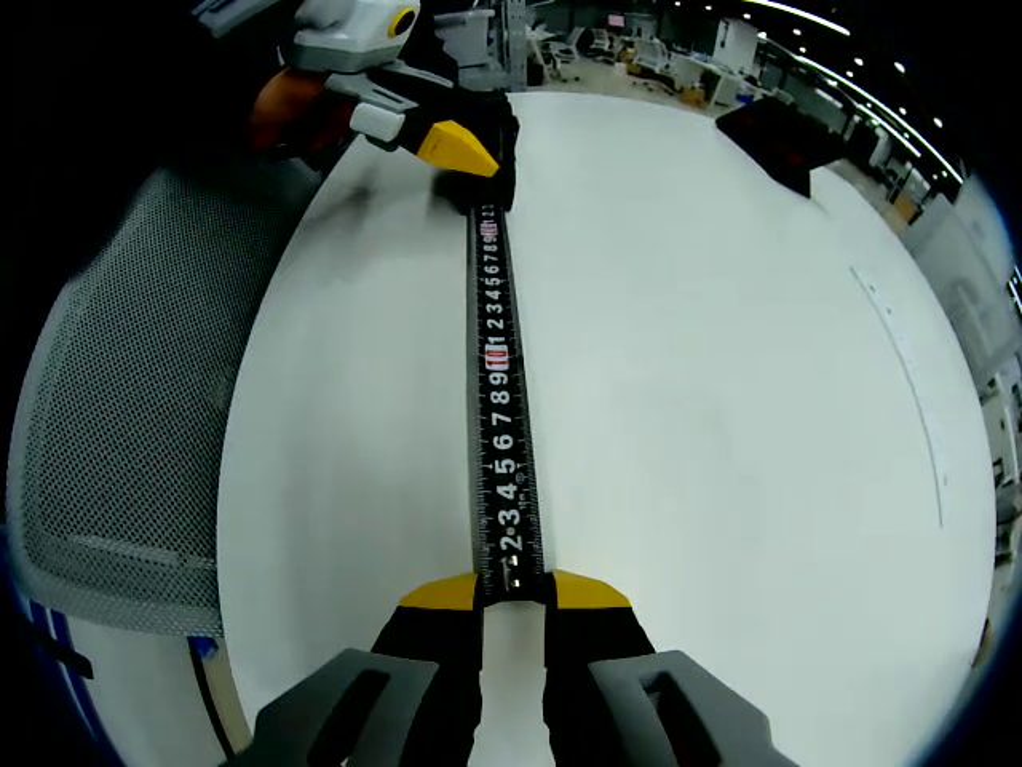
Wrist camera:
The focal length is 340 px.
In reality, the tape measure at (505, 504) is 2.3 cm wide.
